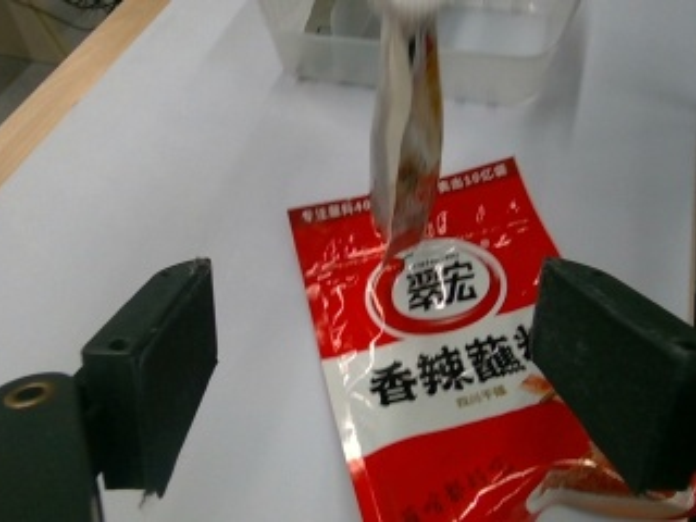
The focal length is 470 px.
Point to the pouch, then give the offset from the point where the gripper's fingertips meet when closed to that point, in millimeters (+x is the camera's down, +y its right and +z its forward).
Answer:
[403, 140], offset (-51, 16, 56)

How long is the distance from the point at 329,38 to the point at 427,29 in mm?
224

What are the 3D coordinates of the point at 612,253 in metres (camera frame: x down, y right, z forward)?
(-0.005, 0.161, 0.296)

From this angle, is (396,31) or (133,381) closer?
(133,381)

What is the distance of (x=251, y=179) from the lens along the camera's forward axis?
0.35 meters

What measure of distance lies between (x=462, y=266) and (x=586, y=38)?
0.823 feet

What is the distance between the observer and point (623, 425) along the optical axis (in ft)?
0.26

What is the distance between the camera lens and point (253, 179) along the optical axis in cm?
35.3

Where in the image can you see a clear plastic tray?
(494,72)

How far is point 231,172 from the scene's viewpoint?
358mm

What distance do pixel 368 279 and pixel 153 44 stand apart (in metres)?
0.34

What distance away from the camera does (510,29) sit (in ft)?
1.35

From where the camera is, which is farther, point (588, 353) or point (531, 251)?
point (531, 251)

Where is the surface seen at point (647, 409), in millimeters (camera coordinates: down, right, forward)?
(22, 45, 73)

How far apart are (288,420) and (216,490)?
0.05m

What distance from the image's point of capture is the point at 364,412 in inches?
9.95

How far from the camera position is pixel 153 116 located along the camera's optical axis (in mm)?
400

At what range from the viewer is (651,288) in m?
0.28

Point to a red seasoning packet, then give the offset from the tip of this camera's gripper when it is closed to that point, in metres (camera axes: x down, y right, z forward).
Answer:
(451, 359), offset (0.048, 0.053, 0.152)

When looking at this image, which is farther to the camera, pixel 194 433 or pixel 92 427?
pixel 194 433
